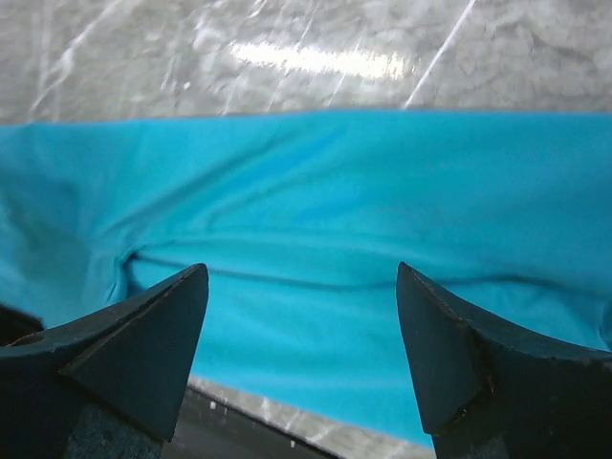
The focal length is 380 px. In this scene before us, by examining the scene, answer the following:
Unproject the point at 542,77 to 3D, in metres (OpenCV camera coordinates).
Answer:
(0.112, -0.073, 0.181)

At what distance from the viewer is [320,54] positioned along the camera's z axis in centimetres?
22.0

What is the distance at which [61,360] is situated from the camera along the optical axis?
6.4cm

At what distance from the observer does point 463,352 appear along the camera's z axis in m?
0.081

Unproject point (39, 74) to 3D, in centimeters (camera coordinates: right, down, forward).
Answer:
(-23.4, -13.1, 31.6)

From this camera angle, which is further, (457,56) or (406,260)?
(406,260)

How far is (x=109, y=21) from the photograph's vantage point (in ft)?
0.899

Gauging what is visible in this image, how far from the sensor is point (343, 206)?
23.3 cm

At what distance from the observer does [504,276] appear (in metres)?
0.205

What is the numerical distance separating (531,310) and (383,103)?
5.45 inches

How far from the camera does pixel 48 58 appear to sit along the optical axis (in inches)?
12.12

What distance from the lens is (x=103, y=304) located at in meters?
0.326

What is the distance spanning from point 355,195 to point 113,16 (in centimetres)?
22.3

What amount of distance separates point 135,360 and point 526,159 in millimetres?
195

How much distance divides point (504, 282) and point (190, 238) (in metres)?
0.213

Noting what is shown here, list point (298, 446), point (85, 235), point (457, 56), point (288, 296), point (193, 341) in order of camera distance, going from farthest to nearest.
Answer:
point (85, 235) → point (298, 446) → point (288, 296) → point (457, 56) → point (193, 341)

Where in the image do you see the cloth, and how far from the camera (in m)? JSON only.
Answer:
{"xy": [382, 191], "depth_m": 0.221}

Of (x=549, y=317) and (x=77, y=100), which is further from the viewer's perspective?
(x=77, y=100)
